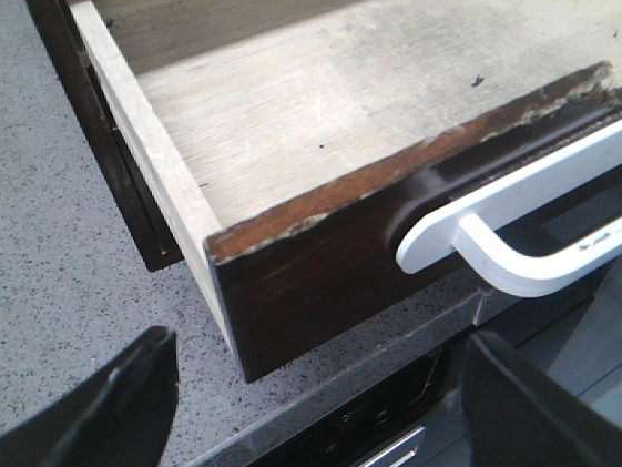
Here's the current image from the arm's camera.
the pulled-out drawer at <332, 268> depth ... 16.0 cm.
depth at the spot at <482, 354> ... 10.2 cm.
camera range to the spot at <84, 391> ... 8.6 cm.
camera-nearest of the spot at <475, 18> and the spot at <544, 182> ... The spot at <544, 182>.
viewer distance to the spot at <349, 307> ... 18.4 cm.
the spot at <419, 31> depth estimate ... 30.8 cm.
